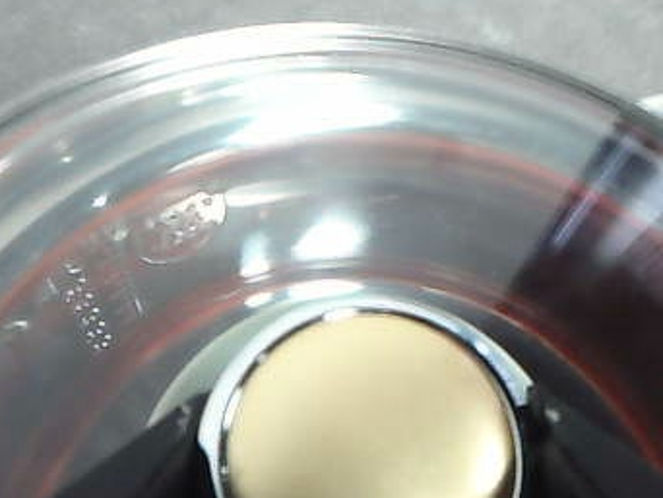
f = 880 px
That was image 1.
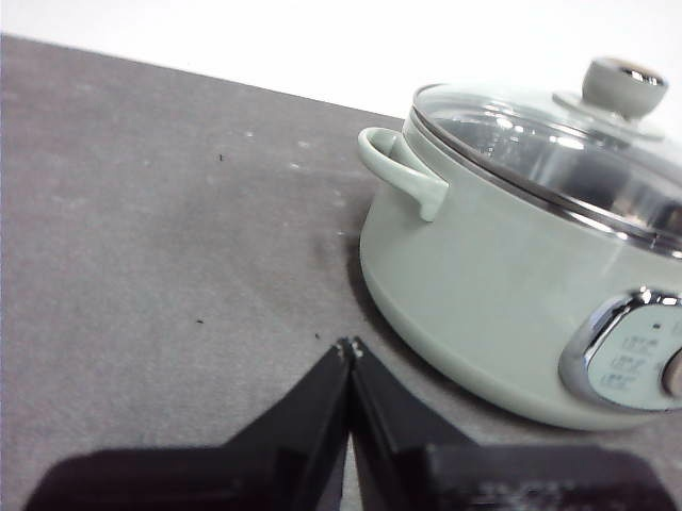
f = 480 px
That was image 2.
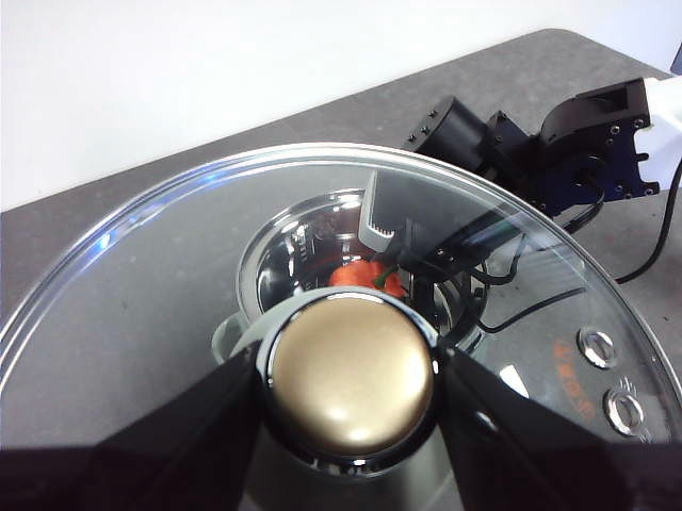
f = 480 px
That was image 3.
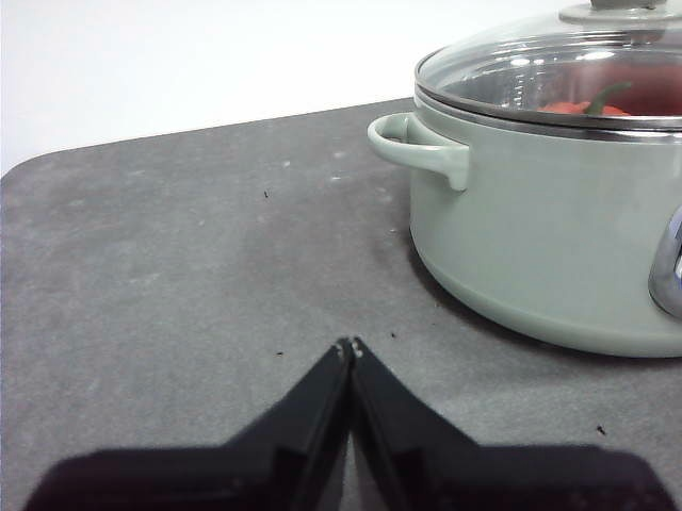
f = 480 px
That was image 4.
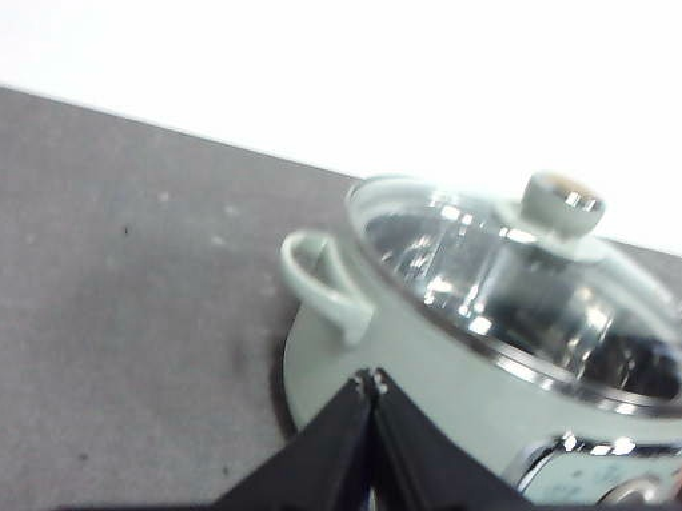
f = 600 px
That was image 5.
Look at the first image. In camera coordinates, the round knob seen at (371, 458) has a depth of 11 cm.
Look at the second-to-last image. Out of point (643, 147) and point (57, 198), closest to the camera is point (643, 147).
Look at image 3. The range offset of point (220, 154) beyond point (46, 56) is 19 cm.
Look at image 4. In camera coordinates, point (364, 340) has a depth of 31 cm.
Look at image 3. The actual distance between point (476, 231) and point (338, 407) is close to 16 cm.
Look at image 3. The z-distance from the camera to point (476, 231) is 24 cm.
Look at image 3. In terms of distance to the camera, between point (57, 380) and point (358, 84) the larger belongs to point (358, 84).
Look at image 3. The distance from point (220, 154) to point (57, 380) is 71 cm.
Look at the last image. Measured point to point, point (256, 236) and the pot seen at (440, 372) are 36 cm apart.
